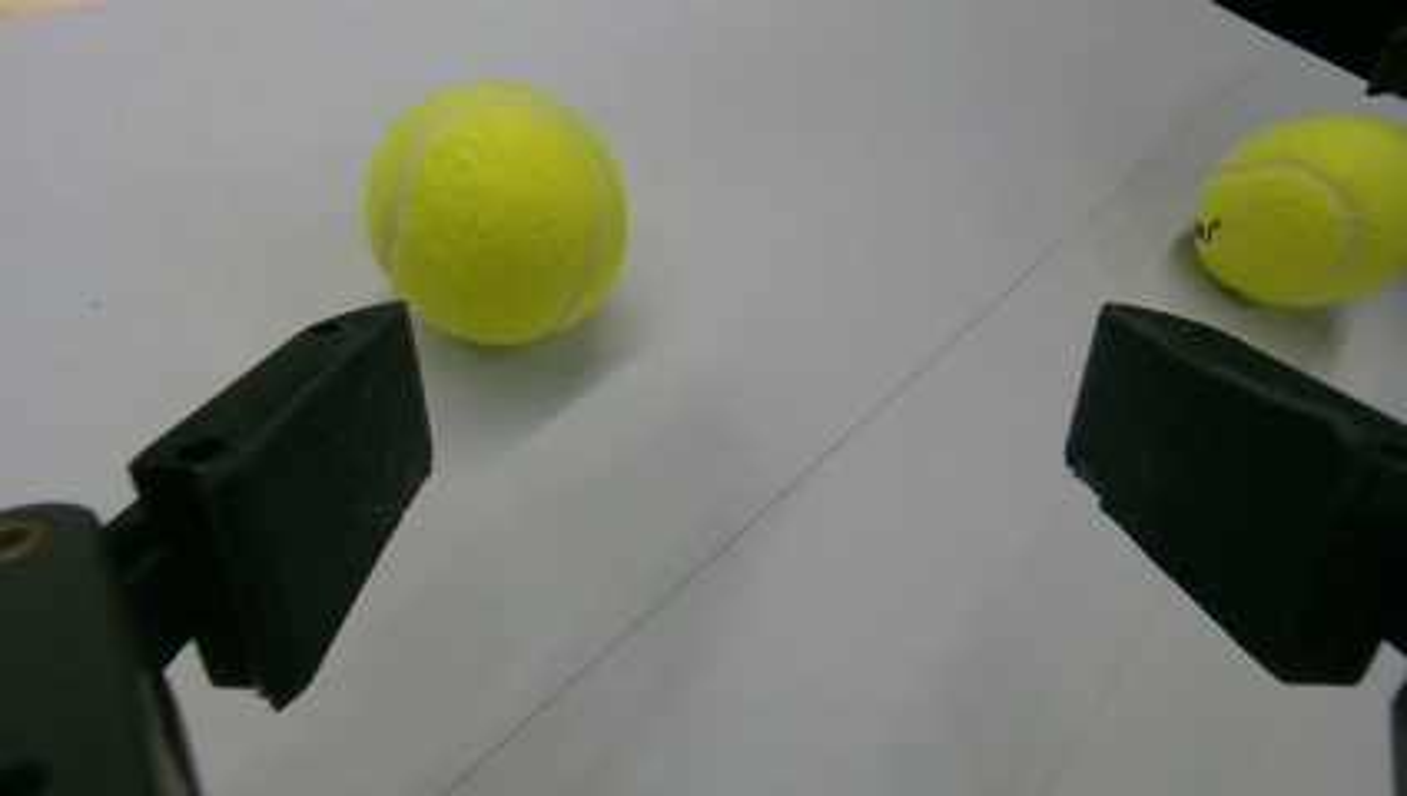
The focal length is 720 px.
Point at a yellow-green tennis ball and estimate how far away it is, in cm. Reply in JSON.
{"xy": [496, 197], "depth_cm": 15.8}
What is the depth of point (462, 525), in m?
0.17
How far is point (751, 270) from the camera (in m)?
0.24
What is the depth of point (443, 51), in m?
0.27
